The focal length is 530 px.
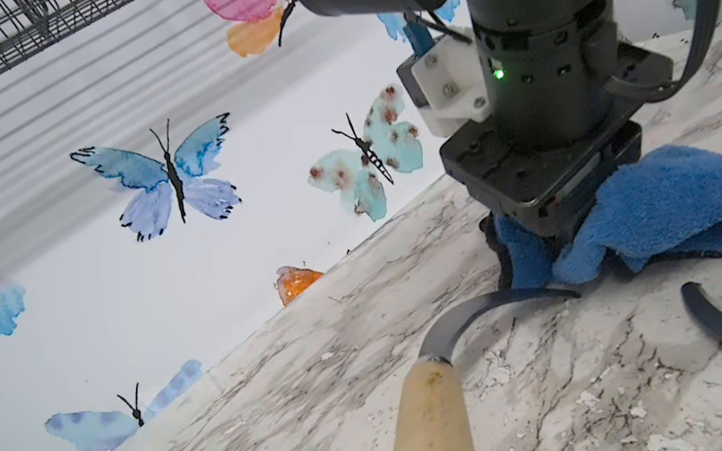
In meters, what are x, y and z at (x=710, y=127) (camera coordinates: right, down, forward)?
(0.260, -0.067, 0.381)

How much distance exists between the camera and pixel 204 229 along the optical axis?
0.56 m

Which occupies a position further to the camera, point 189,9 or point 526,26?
point 189,9

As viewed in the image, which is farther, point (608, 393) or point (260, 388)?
point (260, 388)

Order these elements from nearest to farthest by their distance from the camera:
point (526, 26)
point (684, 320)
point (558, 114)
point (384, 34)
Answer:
point (526, 26) → point (558, 114) → point (684, 320) → point (384, 34)

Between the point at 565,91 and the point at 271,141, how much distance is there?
0.41 metres

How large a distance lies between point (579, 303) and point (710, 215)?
8.1 centimetres

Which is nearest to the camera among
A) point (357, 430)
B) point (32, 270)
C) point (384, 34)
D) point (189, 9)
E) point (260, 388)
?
point (357, 430)

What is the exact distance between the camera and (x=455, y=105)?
264 millimetres

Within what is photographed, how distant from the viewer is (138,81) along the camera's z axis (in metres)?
0.53

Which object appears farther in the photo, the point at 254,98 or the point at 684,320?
the point at 254,98

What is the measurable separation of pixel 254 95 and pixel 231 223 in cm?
12.2

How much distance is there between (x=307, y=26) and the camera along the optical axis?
59.4cm

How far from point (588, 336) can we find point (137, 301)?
16.79 inches

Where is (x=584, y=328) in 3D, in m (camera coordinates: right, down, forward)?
(0.122, 0.053, 0.271)

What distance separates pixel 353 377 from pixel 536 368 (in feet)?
0.44

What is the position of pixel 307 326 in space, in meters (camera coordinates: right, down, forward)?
(-0.045, 0.086, 0.463)

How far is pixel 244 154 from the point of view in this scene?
1.872ft

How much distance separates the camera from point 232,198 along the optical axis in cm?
56.6

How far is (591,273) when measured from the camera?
0.865 feet

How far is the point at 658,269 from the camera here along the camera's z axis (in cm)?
28.0

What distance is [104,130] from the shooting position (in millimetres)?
520

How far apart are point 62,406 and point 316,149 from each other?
0.34m
